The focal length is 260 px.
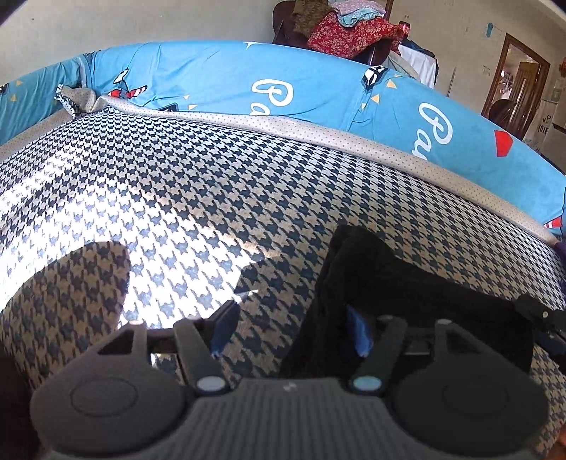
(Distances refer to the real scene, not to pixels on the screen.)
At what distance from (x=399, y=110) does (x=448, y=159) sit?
0.137 m

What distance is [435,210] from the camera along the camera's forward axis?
0.370 meters

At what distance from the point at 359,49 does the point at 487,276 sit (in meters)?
1.145

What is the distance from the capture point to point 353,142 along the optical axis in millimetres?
440

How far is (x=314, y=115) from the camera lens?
1.482 feet

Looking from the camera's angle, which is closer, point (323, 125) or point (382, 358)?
point (382, 358)

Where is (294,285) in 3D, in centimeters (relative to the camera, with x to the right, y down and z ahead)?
(0.5, 3.8, 24.2)

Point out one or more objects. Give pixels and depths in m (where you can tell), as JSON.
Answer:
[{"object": "houndstooth bed cover", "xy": [198, 197], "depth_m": 0.304}, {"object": "long blue bolster", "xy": [219, 81], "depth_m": 0.442}, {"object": "black garment", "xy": [417, 301]}, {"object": "doorway", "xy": [518, 84]}]

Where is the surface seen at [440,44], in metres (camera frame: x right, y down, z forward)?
(2.154, -2.853, 2.463)

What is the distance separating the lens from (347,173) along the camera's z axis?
394 millimetres

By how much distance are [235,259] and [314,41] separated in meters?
1.361

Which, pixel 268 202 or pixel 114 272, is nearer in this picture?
pixel 114 272

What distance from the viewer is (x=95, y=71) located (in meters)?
0.448

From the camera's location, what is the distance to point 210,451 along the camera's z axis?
0.124ft

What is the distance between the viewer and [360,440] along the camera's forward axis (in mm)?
41

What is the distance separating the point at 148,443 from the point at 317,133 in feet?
1.581

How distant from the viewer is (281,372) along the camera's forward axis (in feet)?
0.556
